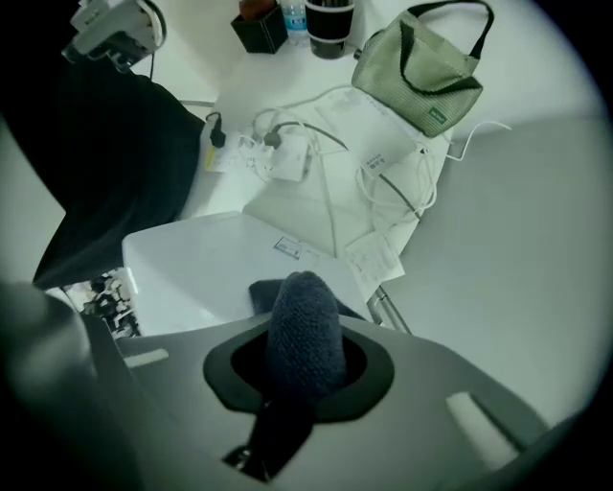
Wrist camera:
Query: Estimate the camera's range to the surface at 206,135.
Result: 0.284 metres
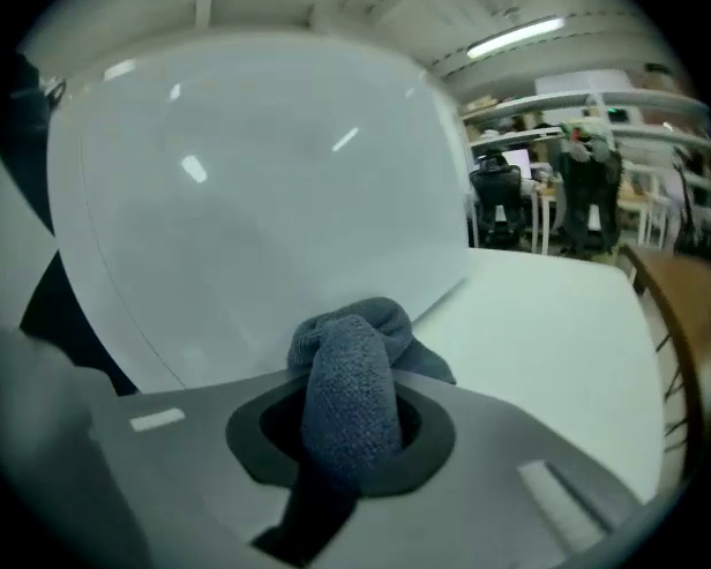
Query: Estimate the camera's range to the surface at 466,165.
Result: 1.614 metres
